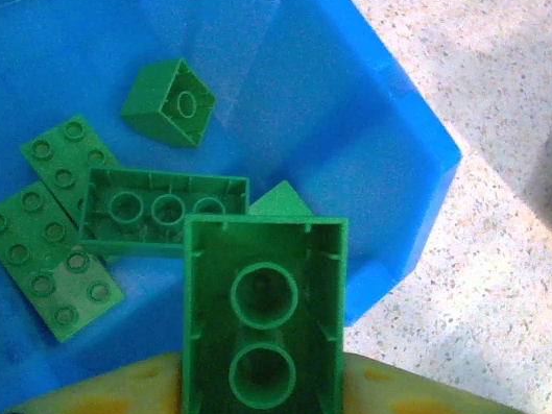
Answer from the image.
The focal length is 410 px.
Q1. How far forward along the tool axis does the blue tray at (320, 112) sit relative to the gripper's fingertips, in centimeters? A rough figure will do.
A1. Approx. 9 cm.

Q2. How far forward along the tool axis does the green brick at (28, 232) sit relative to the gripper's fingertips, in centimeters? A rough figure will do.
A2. Approx. 8 cm.

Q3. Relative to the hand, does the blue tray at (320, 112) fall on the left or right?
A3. Right.

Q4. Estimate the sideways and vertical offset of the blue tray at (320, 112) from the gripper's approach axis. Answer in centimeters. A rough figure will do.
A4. 2 cm to the right; 4 cm up.

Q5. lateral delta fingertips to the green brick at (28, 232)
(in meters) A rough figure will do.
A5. 0.10 m to the left.

